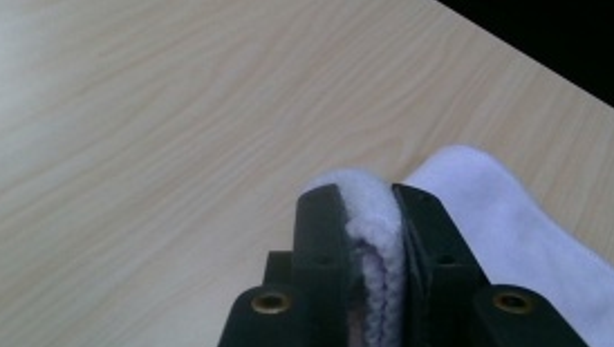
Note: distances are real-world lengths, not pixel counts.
The estimated distance from the spot at <301, 142> to the spot at <491, 97> is 17.6 centimetres.
The camera is separated from the spot at <274, 88> by 34.4 centimetres.
The camera sees the spot at <491, 97> at a depth of 39.4 centimetres.
The spot at <45, 36> sits 32.5 centimetres from the camera.
